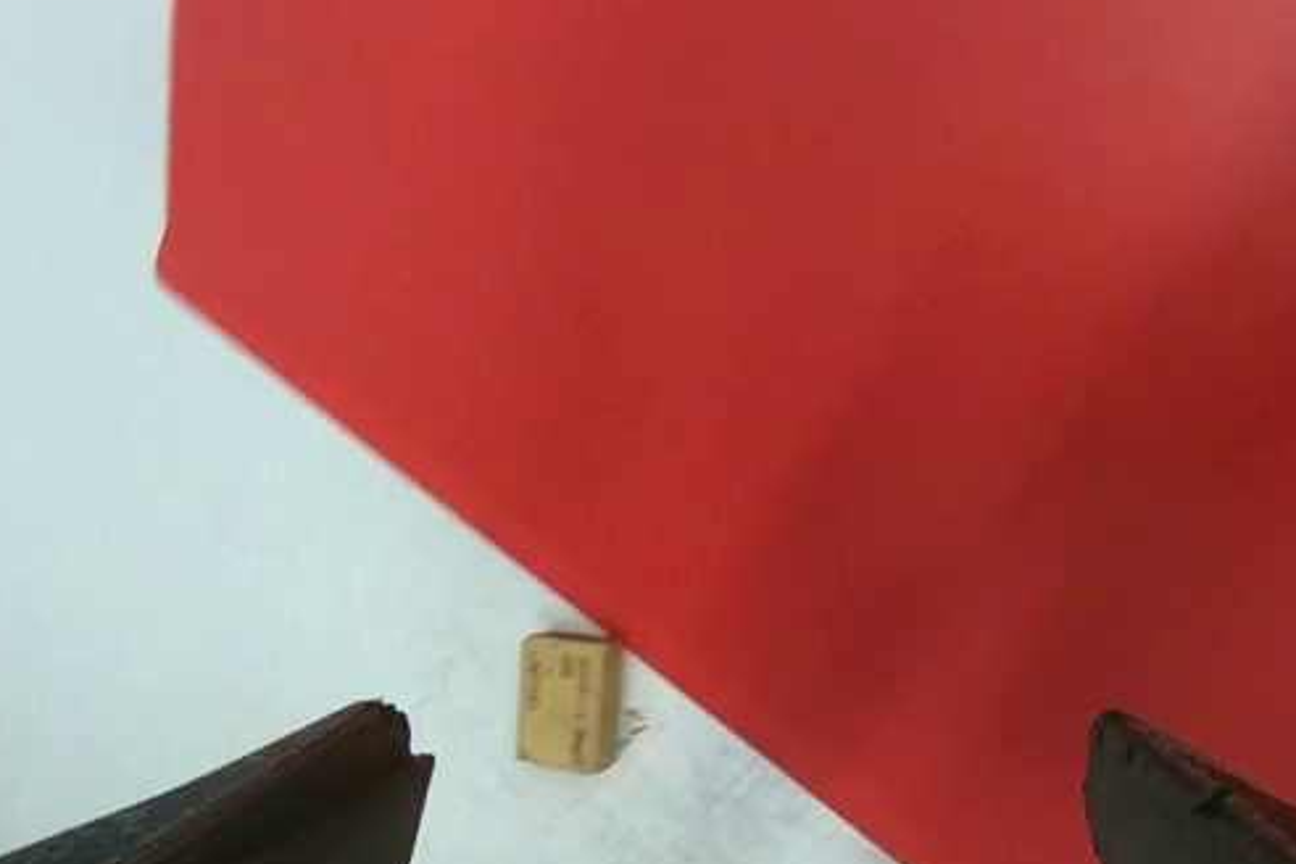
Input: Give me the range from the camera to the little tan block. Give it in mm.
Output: 272 millimetres.
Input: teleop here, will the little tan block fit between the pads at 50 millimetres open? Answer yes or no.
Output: Yes.
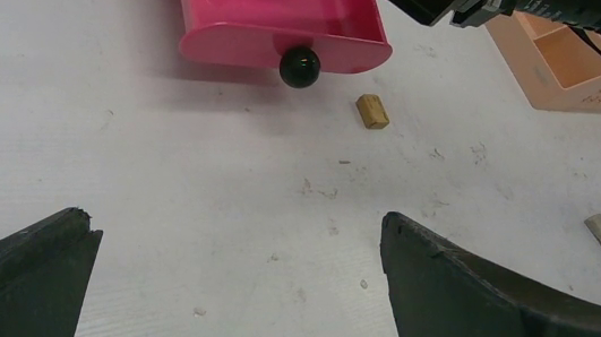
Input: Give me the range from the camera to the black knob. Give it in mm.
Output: 353 millimetres.
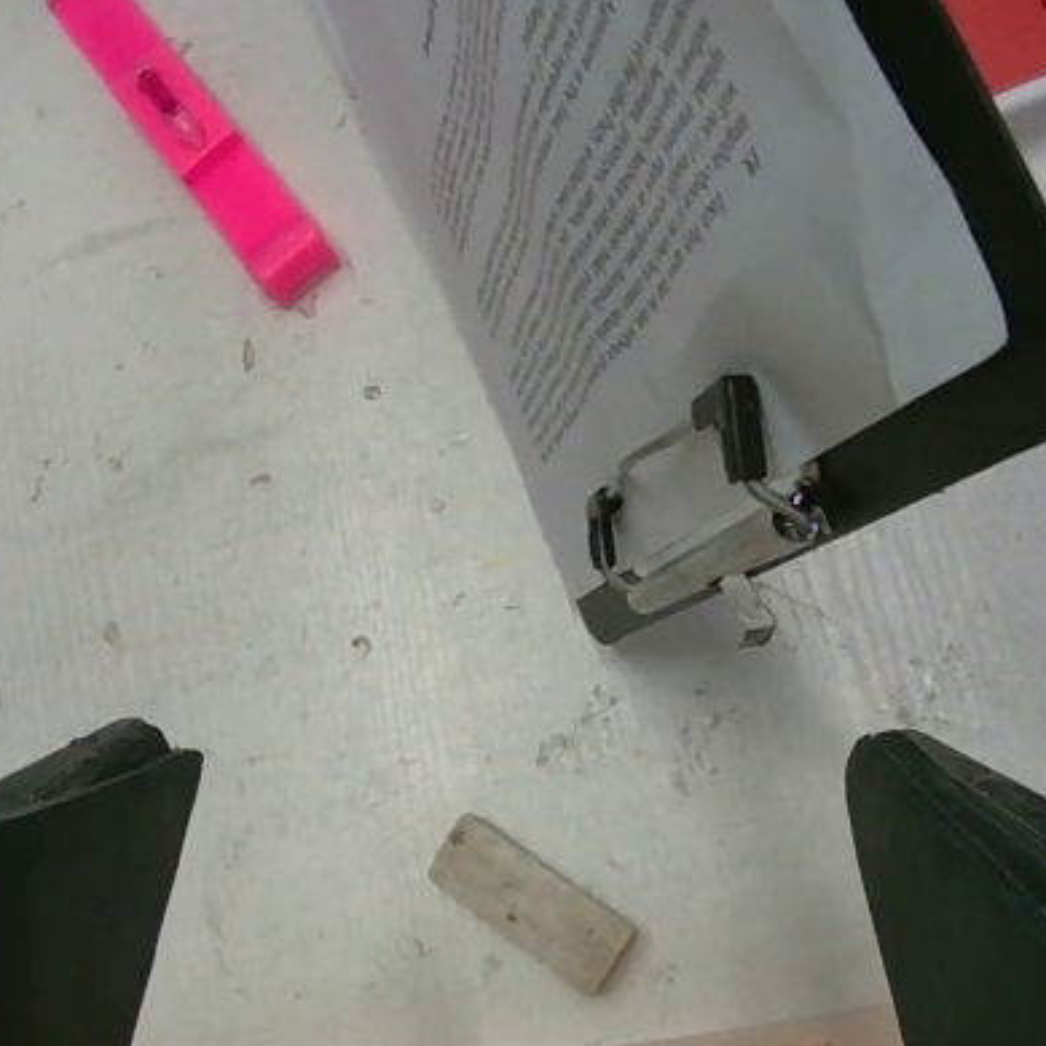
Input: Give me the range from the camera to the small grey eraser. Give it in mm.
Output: 301 millimetres.
